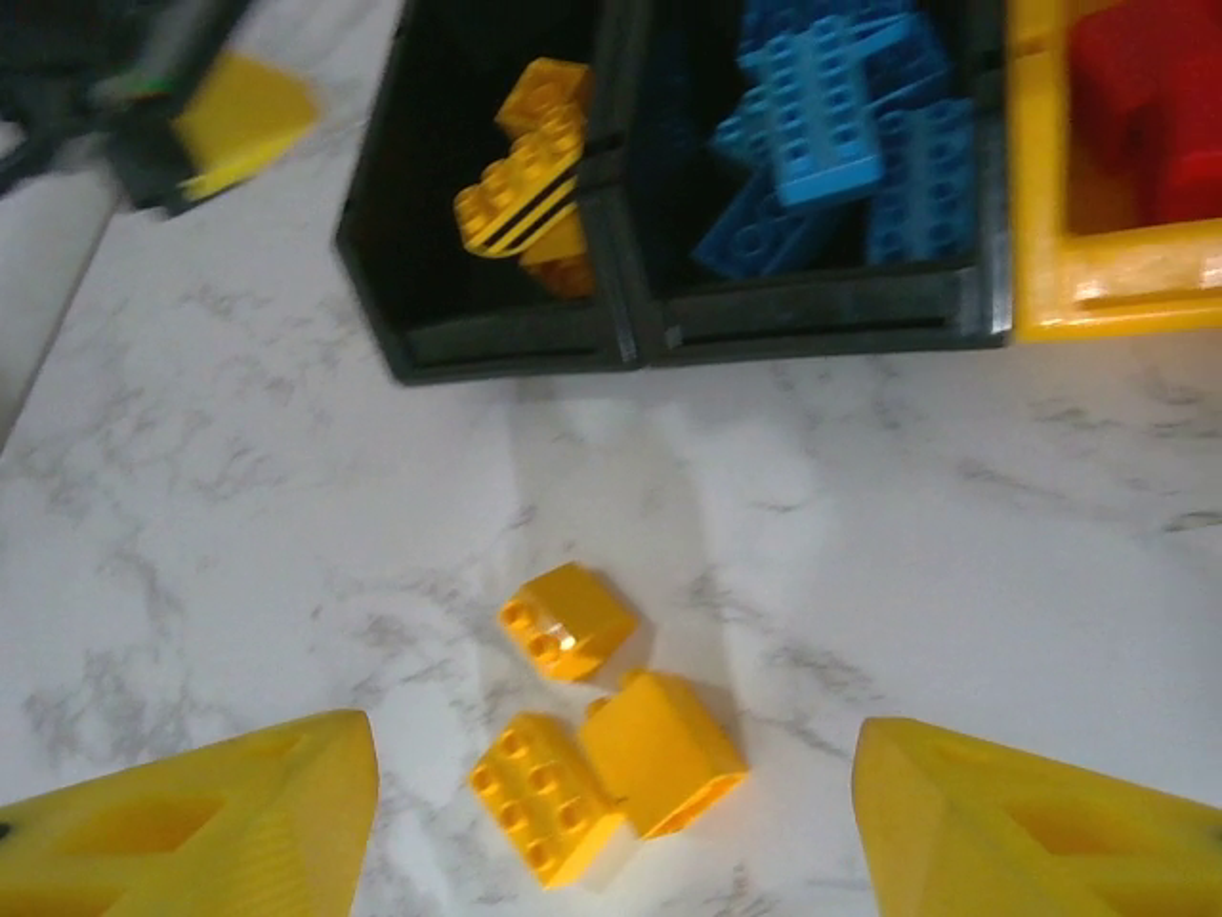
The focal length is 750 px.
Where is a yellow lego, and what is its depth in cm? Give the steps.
Position in the image: (537, 784)
Opposite edges: (500, 734), (591, 861)
Size in the image = √((591 − 500)² + (861 − 734)²) = 156 px
Physical size ≈ 5.1 cm
Distance from the camera = focal length × physical size ÷ size in the image = 750 × 5.1 ÷ 156 = 24.5 cm
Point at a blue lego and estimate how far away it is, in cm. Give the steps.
Position in the image: (821, 125)
Opposite edges: (768, 123), (867, 102)
Size in the image = √((867 − 768)² + (123 − 102)²) = 101 px
Physical size ≈ 3.3 cm
Distance from the camera = focal length × physical size ÷ size in the image = 750 × 3.3 ÷ 101 = 24.5 cm
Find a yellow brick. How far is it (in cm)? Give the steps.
Position in the image: (562, 619)
Opposite edges: (530, 582), (602, 661)
Size in the image = √((602 − 530)² + (661 − 582)²) = 107 px
Physical size ≈ 3.8 cm
Distance from the camera = focal length × physical size ÷ size in the image = 750 × 3.8 ÷ 107 = 26.6 cm
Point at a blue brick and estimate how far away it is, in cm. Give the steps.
Position in the image: (757, 239)
Opposite edges: (731, 205), (807, 263)
Size in the image = √((807 − 731)² + (263 − 205)²) = 96 px
Physical size ≈ 3.6 cm
Distance from the camera = focal length × physical size ÷ size in the image = 750 × 3.6 ÷ 96 = 28.1 cm
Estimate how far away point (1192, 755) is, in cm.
19.2
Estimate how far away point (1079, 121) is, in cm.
24.0
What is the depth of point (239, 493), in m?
0.400
